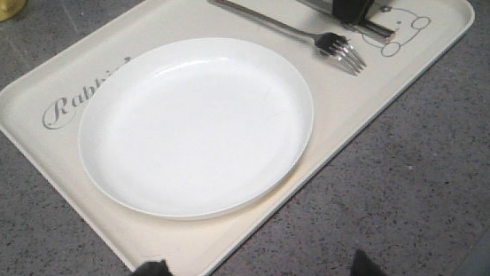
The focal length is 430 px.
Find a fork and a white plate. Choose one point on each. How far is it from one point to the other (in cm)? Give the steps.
Fork: at (333, 44), depth ~ 38.1 cm
White plate: at (201, 123), depth ~ 36.0 cm
Gap in the image plane ~ 13.4 cm
Depth gap = 38.1 - 36.0 = 2.1 cm
Total distance = sqrt(gap in the image plane**2 + depth gap**2) = sqrt(13.4**2 + 2.1**2) = 13.6 cm
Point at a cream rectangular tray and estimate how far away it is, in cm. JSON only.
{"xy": [38, 110], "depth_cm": 38.7}
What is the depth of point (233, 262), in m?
0.29
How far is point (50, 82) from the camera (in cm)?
40.6
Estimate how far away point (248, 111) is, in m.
0.36
